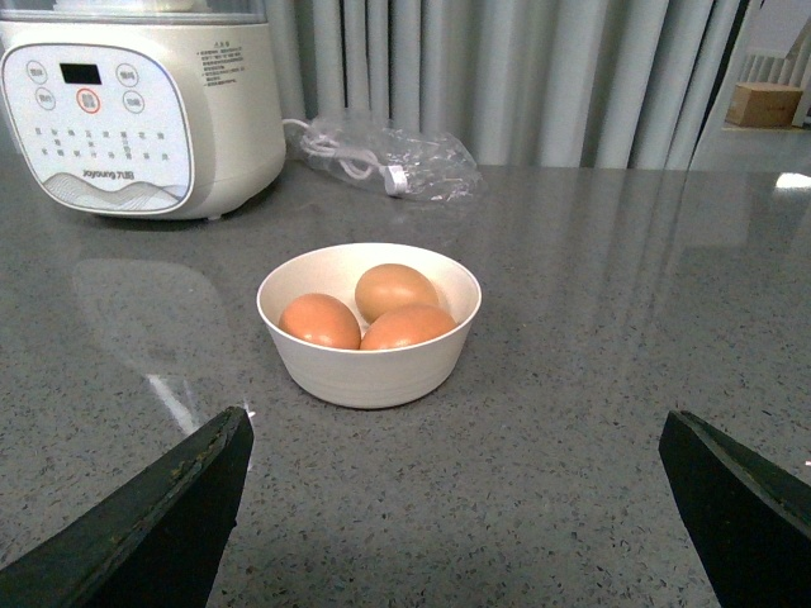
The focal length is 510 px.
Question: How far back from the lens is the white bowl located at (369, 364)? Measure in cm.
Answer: approximately 22.4 centimetres

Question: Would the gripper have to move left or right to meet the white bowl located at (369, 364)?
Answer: left

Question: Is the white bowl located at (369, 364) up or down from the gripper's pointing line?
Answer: down

